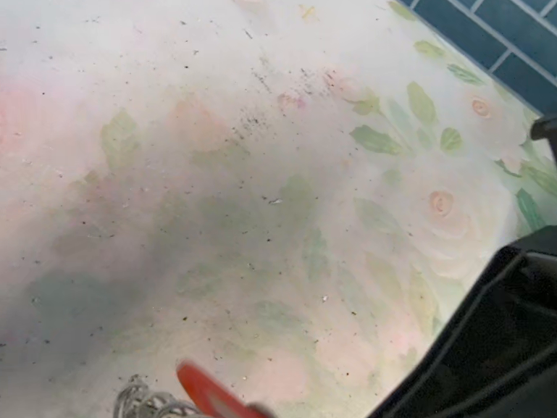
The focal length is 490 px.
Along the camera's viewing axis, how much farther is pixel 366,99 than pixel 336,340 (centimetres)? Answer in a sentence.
Pixel 366,99 is farther by 13.5 centimeters.
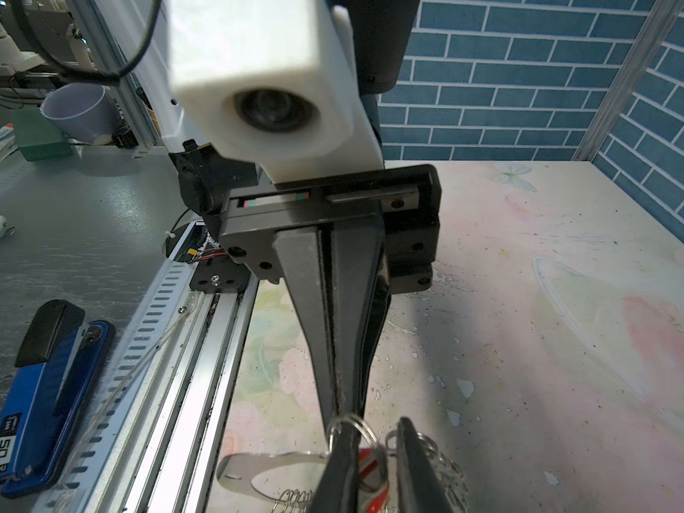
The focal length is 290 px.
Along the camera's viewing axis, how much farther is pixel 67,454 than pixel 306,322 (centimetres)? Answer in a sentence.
Pixel 67,454 is farther by 16.6 centimeters.
